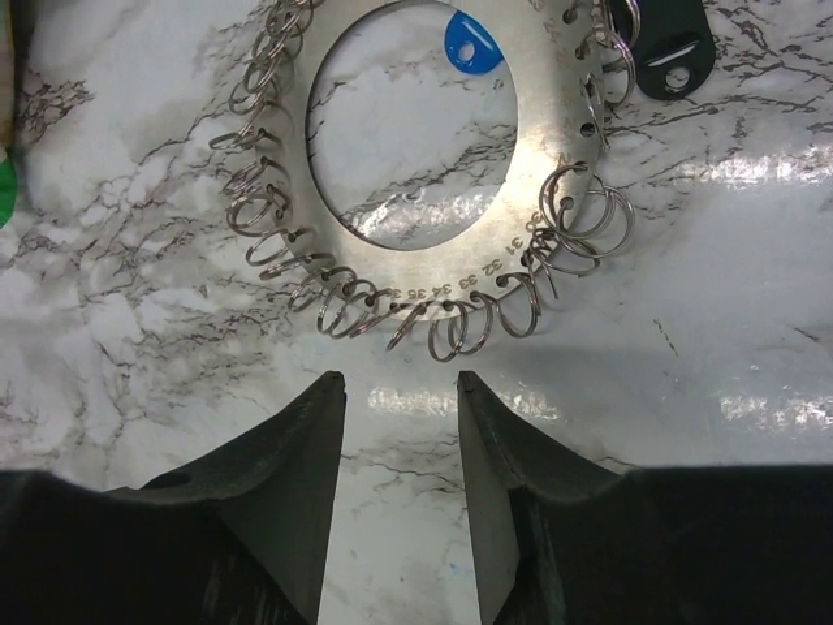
Give me the longest visible dimension of the blue tag @ [473, 51]. (Unit: m)
=> 0.022 metres.
Tell me how far into the scene the blue tag @ [473, 51] sits, measured from the camera. (Unit: m)
=> 0.173 metres.
Can you estimate how wide the blue tag @ [473, 51] actually is in m?
=> 0.015 metres.
